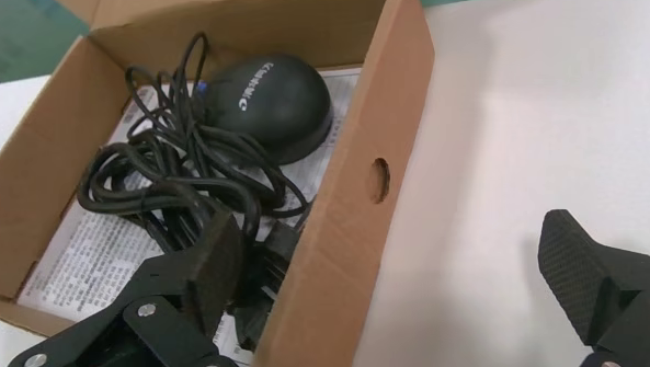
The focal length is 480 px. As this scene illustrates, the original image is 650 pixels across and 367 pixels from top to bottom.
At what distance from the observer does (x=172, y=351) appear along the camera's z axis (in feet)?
0.287

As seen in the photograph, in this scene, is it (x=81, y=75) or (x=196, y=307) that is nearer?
(x=196, y=307)

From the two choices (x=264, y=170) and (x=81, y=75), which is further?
(x=81, y=75)

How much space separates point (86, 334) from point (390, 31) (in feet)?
0.481

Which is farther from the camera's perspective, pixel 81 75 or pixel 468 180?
pixel 81 75

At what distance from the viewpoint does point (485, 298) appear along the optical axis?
0.554 ft

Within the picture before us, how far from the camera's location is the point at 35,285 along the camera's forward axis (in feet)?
0.951

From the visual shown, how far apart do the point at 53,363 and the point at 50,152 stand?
9.64 inches

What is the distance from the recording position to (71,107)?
1.016 feet

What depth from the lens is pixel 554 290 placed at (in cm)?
13.4

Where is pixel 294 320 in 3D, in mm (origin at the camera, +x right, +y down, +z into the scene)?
(-9, 41, 144)

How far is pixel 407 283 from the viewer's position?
18.7cm

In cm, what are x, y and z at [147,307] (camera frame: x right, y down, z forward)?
(-3.7, 2.6, 10.2)

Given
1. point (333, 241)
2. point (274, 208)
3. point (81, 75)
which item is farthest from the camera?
point (81, 75)

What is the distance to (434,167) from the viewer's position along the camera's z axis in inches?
8.08

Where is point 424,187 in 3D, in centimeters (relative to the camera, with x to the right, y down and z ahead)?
(4.3, 0.2, 20.2)

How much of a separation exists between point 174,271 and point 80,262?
0.194m

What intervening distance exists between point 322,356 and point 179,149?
14.6 centimetres

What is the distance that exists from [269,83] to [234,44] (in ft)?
0.217

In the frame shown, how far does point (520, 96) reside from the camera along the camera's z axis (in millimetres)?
200

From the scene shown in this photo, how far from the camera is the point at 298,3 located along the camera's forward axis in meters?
0.237

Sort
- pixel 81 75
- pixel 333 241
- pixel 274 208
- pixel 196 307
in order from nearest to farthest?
pixel 196 307, pixel 333 241, pixel 274 208, pixel 81 75

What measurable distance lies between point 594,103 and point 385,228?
97mm
